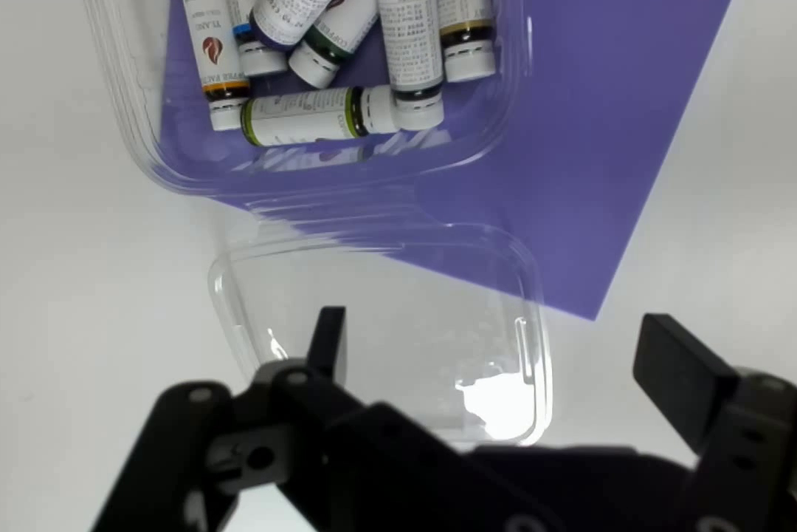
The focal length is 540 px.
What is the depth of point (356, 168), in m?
0.277
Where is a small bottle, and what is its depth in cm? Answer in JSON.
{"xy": [342, 113], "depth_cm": 25.4}
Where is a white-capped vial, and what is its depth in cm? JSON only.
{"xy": [421, 71], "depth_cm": 23.1}
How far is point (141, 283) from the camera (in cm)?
35.9
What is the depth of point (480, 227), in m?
0.277
